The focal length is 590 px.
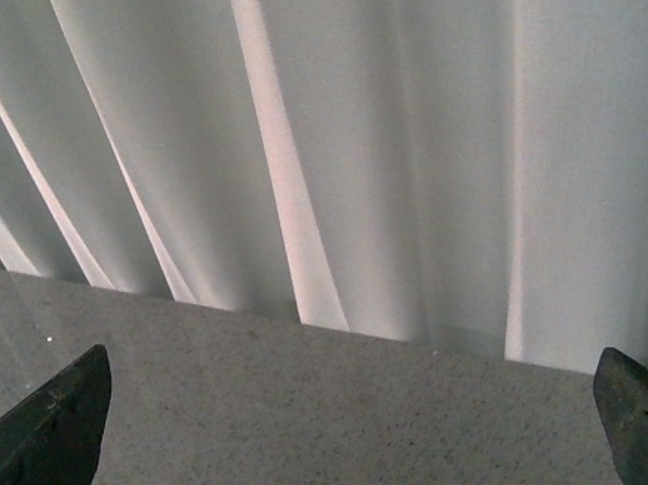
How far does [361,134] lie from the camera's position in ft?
1.38

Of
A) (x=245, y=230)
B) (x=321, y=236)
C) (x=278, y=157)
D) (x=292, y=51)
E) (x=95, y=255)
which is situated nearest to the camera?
(x=292, y=51)

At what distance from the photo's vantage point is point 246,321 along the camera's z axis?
0.59 meters

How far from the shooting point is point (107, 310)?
2.141 ft

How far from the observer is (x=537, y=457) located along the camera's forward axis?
416mm

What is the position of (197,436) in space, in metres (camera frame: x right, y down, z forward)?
(-0.104, 0.160, 0.484)

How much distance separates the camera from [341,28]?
37.4 cm

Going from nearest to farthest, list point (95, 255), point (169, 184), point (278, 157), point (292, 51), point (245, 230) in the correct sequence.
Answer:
point (292, 51), point (278, 157), point (169, 184), point (245, 230), point (95, 255)

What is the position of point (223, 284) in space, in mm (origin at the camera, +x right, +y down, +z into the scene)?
(-104, 42, 602)

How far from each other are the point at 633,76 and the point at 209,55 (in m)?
0.29

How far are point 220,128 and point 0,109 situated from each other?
21.9cm

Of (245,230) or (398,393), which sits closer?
(398,393)

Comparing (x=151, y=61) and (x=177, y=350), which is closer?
(x=151, y=61)

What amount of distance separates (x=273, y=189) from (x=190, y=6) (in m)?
0.15

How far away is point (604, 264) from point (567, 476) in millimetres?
144

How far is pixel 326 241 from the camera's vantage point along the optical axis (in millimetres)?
481

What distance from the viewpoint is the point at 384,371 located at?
1.665 ft

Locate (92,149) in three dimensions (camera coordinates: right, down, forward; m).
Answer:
(-0.225, -0.091, 0.561)

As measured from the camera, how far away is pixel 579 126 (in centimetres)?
34.8

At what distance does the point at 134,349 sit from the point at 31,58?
0.961 feet

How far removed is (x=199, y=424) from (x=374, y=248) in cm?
20.9

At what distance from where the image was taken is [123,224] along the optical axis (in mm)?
614

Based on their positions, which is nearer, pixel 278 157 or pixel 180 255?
pixel 278 157
